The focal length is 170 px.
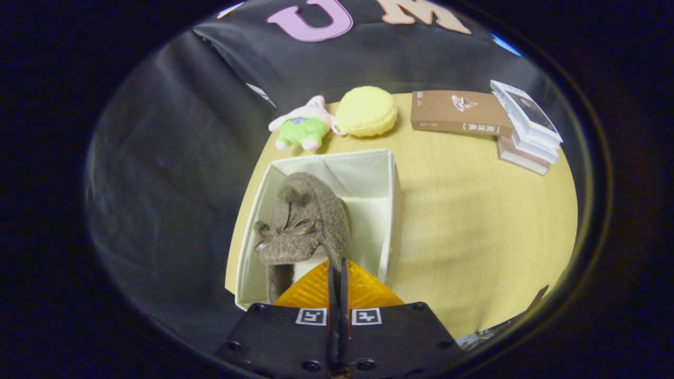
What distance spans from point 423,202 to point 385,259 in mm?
209

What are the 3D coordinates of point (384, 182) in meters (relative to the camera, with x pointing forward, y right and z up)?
(0.271, 0.069, 0.026)

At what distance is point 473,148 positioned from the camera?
12.46 inches

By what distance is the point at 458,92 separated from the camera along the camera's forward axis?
0.325 m

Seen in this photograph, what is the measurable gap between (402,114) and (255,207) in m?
0.467

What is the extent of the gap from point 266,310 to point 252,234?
0.189 meters

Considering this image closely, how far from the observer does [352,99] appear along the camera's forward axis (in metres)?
0.380

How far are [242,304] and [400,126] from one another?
0.559m

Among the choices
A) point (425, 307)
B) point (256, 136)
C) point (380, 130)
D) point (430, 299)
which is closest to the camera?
point (425, 307)

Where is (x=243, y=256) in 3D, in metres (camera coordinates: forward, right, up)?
(0.205, -0.141, -0.099)

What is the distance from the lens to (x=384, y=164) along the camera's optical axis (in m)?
0.226

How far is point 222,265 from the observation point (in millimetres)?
504

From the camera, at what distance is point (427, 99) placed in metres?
0.372

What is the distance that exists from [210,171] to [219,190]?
3.68 inches

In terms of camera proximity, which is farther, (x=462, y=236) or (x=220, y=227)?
(x=220, y=227)

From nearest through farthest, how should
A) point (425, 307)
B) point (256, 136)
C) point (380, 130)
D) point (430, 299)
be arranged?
point (425, 307) → point (430, 299) → point (380, 130) → point (256, 136)

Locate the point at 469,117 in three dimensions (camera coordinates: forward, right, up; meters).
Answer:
(0.284, 0.306, 0.217)

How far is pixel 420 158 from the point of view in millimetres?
355

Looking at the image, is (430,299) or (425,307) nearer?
(425,307)

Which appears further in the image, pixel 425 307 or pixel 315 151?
pixel 315 151

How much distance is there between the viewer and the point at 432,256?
26.5cm

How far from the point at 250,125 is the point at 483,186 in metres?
0.916

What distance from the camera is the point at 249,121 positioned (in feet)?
2.195
